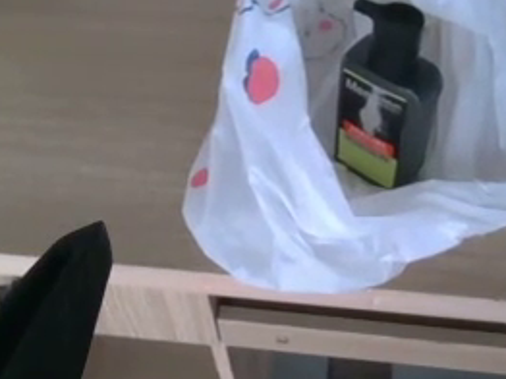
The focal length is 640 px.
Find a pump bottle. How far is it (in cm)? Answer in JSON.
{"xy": [379, 91], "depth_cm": 41.7}
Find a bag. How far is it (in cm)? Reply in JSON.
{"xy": [292, 198], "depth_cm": 36.6}
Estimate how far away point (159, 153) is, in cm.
50.8
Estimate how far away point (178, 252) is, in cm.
45.4
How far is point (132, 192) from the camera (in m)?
0.485
